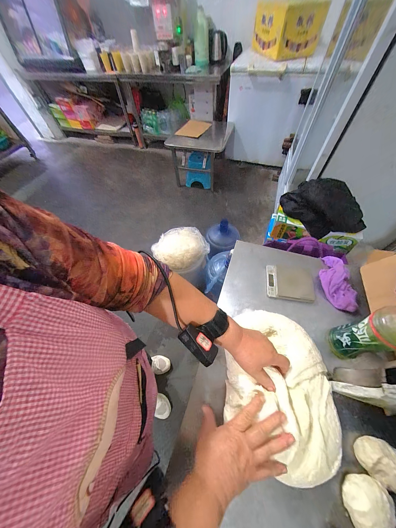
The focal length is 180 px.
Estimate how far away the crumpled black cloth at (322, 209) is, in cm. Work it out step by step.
Edge pixels: (282, 209), (361, 209)
Real span ≈ 34.1 cm
Span in the image = 361 - 282 = 79 px
Depth = focal length * real span / span in the image = 180 * 34.1 / 79 = 77.7 cm
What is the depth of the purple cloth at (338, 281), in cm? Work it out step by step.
Edge pixels: (327, 256), (348, 312)
Real span ≈ 17.3 cm
Span in the image = sqrt((348 - 327)^2 + (312 - 256)^2) = 60 px
Depth = focal length * real span / span in the image = 180 * 17.3 / 60 = 51.9 cm
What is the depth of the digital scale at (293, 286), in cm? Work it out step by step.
Edge pixels: (266, 280), (313, 286)
Real span ≈ 14.1 cm
Span in the image = sqrt((313 - 266)^2 + (286 - 280)^2) = 47 px
Depth = focal length * real span / span in the image = 180 * 14.1 / 47 = 54.0 cm
